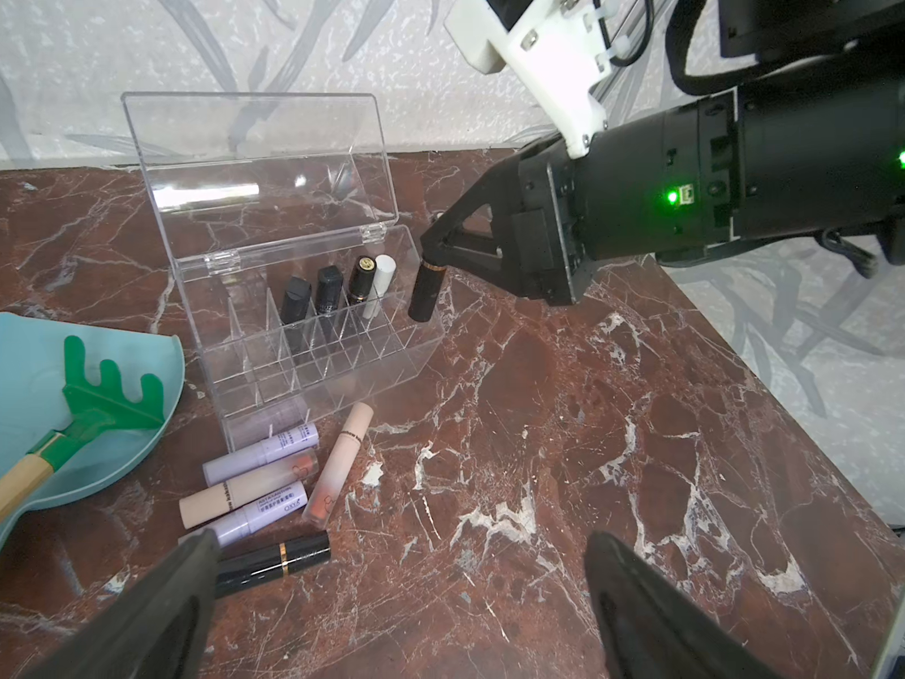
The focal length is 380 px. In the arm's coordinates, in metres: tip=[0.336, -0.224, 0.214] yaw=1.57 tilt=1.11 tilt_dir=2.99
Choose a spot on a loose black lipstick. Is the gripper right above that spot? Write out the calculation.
Loose black lipstick: pixel (275, 568)
Where the gripper would land: (309, 599)
Error right in the image ≈ -0.025 m
Error up in the image ≈ 0.015 m
Image right, in the arm's axes = (cos(yaw), sin(yaw)) = (cos(1.57), sin(1.57)) = (0.001, 1.000)
Image up, in the arm's axes = (-sin(yaw), cos(yaw)) = (-1.000, 0.001)
Move = error right × image right + error up × image up = -0.025 × (0.001, 1.000) + 0.015 × (-1.000, 0.001) = (-0.015, -0.025) m
Target = tip + move = (0.336, -0.224) + (-0.015, -0.025) = (0.321, -0.249) m
Distance to move = √((-0.015)² + (-0.025)²) = 0.029 m
Lined up (within 0.02 m)? 0.029 ≥ 0.02, so no
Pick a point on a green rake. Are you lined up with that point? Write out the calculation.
Green rake: pixel (111, 392)
Where the gripper would land: (309, 599)
Error right in the image ≈ -0.153 m
Error up in the image ≈ 0.111 m
Image right, in the arm's axes = (cos(yaw), sin(yaw)) = (cos(1.57), sin(1.57)) = (0.001, 1.000)
Image up, in the arm's axes = (-sin(yaw), cos(yaw)) = (-1.000, 0.001)
Move = error right × image right + error up × image up = -0.153 × (0.001, 1.000) + 0.111 × (-1.000, 0.001) = (-0.111, -0.153) m
Target = tip + move = (0.336, -0.224) + (-0.111, -0.153) = (0.225, -0.377) m
Distance to move = √((-0.111)² + (-0.153)²) = 0.189 m
Lined up (within 0.02 m)? 0.189 ≥ 0.02, so no
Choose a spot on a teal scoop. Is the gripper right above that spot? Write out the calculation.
Teal scoop: pixel (4, 399)
Where the gripper would land: (309, 599)
Error right in the image ≈ -0.219 m
Error up in the image ≈ 0.105 m
Image right, in the arm's axes = (cos(yaw), sin(yaw)) = (cos(1.57), sin(1.57)) = (0.001, 1.000)
Image up, in the arm's axes = (-sin(yaw), cos(yaw)) = (-1.000, 0.001)
Move = error right × image right + error up × image up = -0.219 × (0.001, 1.000) + 0.105 × (-1.000, 0.001) = (-0.105, -0.219) m
Target = tip + move = (0.336, -0.224) + (-0.105, -0.219) = (0.231, -0.443) m
Distance to move = √((-0.105)² + (-0.219)²) = 0.243 m
Lined up (within 0.02 m)? 0.243 ≥ 0.02, so no
